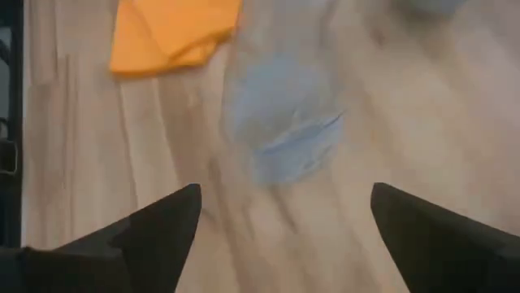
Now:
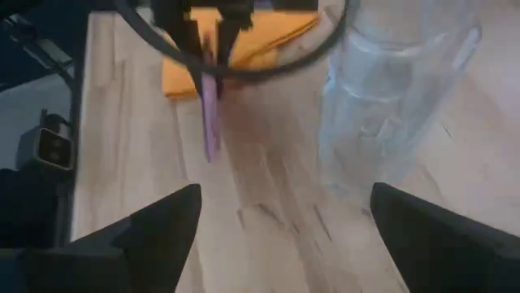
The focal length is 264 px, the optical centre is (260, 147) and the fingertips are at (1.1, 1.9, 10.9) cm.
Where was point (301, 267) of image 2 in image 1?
[230, 258]
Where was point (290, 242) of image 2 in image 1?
[222, 236]
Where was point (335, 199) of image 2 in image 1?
[260, 199]
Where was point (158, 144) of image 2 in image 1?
[106, 144]
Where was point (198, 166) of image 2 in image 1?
[144, 164]
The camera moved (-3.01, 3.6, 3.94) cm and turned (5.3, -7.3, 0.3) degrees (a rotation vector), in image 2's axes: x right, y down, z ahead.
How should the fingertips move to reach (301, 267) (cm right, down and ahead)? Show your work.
In image 1: (230, 258)
Lens distortion: small
Without the rotation = (230, 258) rotated by (-5.3, 7.3, -0.3) degrees = (264, 287)
Parallax in x = 264 - 301 = -37 px
Pixels from centre = 264 - 260 = 4 px
Depth = (focal length · move right - pixels from centre · move ahead) / parallax = (264 · (-3.01) - 4 · 3.94) / (-37) = (-794.64 - 15.76) / (-37) = -810.4 / (-37) = 21.9 cm
Right of the camera = (x - centre x) · depth / focal length = (301 - 260) · 21.9 / 264 = 3.4 cm
Down from the camera = (y - centre y) · depth / focal length = (267 - 147) · 21.9 / 264 = 10.0 cm
Offset = (right, down, depth) - fingertips = (3.4, 10.0, 21.9) - (1.1, 1.9, 10.9) = (2.3, 8.1, 11.0) cm
If I closed now, would that point be between the fingertips? no
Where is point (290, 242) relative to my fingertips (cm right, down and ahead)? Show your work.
In image 1: (222, 236)
Lens distortion: small
Without the rotation = (222, 236) rotated by (-5.3, 7.3, -0.3) degrees = (256, 263)
Parallax in x = 256 - 290 = -34 px
Pixels from centre = 256 - 260 = -4 px
Depth = (focal length · move right - pixels from centre · move ahead) / parallax = (264 · (-3.01) - (-4) · 3.94) / (-34) = (-794.64 - (-15.76)) / (-34) = -778.88 / (-34) = 22.9 cm
Right of the camera = (x - centre x) · depth / focal length = (290 - 260) · 22.9 / 264 = 2.6 cm
Down from the camera = (y - centre y) · depth / focal length = (242 - 147) · 22.9 / 264 = 8.2 cm
Offset = (right, down, depth) - fingertips = (2.6, 8.2, 22.9) - (1.1, 1.9, 10.9) = (1.5, 6.3, 12.0) cm
If I closed now, would that point be between the fingertips? no
